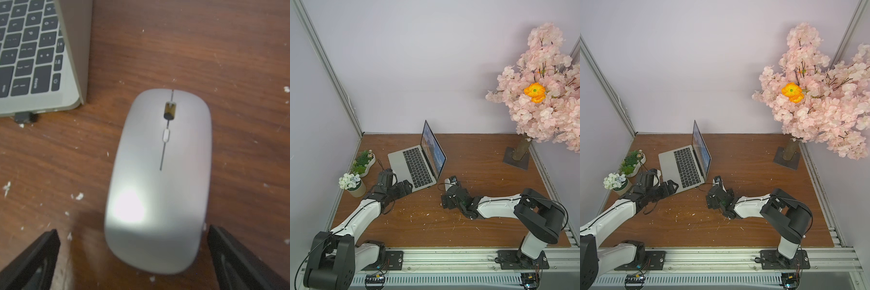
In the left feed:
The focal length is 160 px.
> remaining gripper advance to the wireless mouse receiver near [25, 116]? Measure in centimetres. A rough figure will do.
7 cm
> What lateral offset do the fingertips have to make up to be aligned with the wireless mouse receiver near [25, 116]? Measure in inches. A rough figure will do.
left by 3 in
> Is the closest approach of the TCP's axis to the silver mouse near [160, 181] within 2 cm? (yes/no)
no
